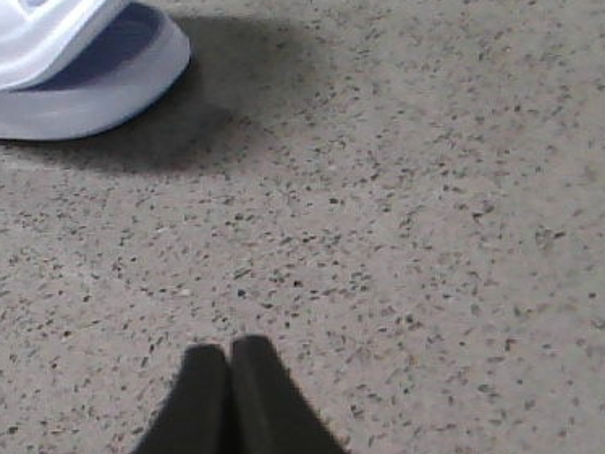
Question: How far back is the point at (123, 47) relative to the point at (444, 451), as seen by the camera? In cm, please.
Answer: Behind the point at (444, 451), at a greater camera distance, sits the point at (123, 47), by 11.9 cm.

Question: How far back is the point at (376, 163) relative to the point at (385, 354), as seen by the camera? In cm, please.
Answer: Behind the point at (385, 354), at a greater camera distance, sits the point at (376, 163), by 5.1 cm.

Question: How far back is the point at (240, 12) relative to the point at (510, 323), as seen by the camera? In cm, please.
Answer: Behind the point at (510, 323), at a greater camera distance, sits the point at (240, 12), by 15.0 cm.

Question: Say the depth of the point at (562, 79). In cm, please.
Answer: The depth of the point at (562, 79) is 26.4 cm.

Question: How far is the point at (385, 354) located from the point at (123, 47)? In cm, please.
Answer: The real-world distance between the point at (385, 354) and the point at (123, 47) is approximately 17.0 cm.

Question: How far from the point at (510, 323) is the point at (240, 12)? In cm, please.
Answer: The actual distance between the point at (240, 12) and the point at (510, 323) is close to 20.9 cm.

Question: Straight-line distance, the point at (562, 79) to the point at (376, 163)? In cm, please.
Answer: As the crow flies, the point at (562, 79) to the point at (376, 163) is 6.6 cm.

